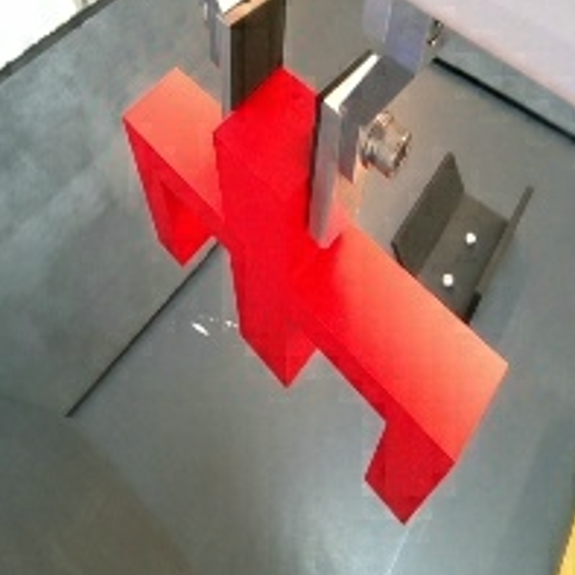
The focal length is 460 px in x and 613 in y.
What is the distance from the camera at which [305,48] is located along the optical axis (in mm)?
553

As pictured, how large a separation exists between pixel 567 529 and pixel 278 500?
8.73 inches

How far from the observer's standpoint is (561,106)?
0.579 m

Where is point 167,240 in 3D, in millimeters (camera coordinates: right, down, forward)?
(-65, -19, 243)

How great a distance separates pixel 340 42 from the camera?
22.85 inches

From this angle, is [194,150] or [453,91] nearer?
[194,150]

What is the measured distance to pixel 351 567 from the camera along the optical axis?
13.74 inches

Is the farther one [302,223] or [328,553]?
[328,553]

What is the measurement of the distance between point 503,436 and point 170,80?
1.133 feet

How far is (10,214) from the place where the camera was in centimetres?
36.1

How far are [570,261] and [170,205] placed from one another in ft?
1.411

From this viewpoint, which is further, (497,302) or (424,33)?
(497,302)

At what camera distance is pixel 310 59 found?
1.803 feet

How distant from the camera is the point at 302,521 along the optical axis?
362 millimetres

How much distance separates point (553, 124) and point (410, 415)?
1.761 ft

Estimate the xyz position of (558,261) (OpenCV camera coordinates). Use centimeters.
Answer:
(27.5, -2.0, 47.7)

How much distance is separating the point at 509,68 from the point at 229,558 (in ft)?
1.861

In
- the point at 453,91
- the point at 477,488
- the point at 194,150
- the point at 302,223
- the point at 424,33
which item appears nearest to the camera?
the point at 424,33

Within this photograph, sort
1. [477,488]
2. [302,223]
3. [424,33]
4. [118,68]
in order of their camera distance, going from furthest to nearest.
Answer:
[118,68]
[477,488]
[302,223]
[424,33]

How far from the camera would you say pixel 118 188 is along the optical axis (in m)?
0.411

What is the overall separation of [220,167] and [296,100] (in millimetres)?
30

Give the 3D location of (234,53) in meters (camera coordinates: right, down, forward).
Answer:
(-0.016, -0.053, 0.135)

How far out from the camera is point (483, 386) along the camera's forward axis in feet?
0.484
